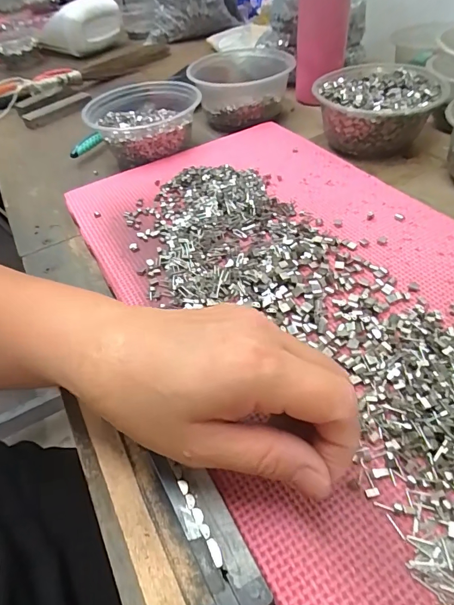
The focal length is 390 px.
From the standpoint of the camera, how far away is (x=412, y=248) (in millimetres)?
306

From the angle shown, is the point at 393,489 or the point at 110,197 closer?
the point at 393,489

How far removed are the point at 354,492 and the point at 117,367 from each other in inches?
5.16

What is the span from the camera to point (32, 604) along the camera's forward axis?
26.0cm

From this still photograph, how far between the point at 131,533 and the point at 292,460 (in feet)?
0.34

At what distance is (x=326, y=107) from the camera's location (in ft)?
1.36

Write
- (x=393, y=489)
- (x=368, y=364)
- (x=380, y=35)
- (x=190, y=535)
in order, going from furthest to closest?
(x=380, y=35) > (x=368, y=364) > (x=393, y=489) > (x=190, y=535)

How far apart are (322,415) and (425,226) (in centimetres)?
23.9

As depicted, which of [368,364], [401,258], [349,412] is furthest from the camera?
[401,258]

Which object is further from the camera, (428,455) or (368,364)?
(368,364)

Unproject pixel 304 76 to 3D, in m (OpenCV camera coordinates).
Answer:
(0.110, -0.320, 0.547)

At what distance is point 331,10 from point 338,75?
0.355 ft

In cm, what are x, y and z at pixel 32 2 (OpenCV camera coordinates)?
(-61.7, -95.5, 120.7)

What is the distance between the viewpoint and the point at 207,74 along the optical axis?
1.730 ft

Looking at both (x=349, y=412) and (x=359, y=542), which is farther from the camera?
(x=359, y=542)

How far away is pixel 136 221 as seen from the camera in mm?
360

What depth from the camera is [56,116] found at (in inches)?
23.96

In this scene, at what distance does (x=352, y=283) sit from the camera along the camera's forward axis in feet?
0.93

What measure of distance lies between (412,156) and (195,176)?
24.1cm

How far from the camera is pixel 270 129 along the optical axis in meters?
0.47

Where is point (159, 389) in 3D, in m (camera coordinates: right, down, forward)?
(-0.026, 0.033, 0.150)

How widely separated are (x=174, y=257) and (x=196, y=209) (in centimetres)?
6.4

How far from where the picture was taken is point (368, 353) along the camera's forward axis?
0.24 meters
